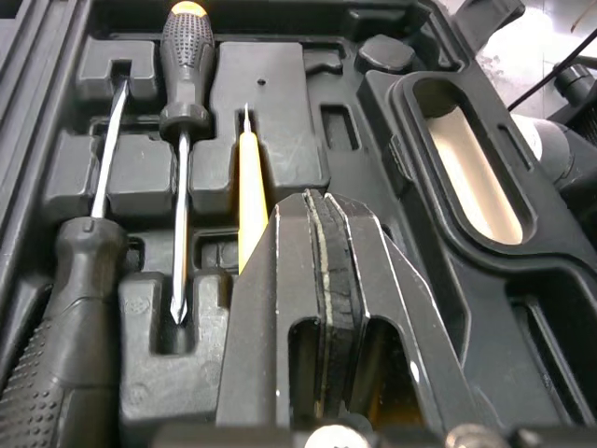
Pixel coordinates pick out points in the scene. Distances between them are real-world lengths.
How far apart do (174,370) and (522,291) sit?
0.115 meters

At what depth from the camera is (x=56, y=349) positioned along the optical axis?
0.099 meters

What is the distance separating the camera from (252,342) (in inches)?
2.16

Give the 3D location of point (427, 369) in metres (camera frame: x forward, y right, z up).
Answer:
(0.053, 0.019, -0.021)

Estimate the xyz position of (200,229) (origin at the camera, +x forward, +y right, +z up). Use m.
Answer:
(0.133, -0.036, -0.002)

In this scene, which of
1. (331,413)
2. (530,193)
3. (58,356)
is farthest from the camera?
(530,193)

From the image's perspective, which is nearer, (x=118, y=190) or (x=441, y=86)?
(x=118, y=190)

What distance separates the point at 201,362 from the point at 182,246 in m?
0.040

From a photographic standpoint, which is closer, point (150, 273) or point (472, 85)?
point (150, 273)

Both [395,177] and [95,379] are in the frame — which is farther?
[395,177]

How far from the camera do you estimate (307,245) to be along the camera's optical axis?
68 millimetres

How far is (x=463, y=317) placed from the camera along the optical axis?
0.381 feet

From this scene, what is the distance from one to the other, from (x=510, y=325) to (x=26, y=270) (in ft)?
0.506

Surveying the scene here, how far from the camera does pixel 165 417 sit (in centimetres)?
9.4

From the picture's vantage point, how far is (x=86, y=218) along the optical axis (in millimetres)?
120

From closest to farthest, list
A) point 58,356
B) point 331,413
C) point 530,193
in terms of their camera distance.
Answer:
point 331,413
point 58,356
point 530,193

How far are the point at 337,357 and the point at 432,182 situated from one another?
0.312ft

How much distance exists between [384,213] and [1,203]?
13.5cm

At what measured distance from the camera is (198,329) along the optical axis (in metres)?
0.108

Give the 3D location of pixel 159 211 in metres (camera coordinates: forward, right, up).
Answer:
(0.132, -0.050, 0.004)

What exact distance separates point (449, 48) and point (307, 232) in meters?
0.166

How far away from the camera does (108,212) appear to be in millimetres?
128

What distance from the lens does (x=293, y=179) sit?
0.132 m
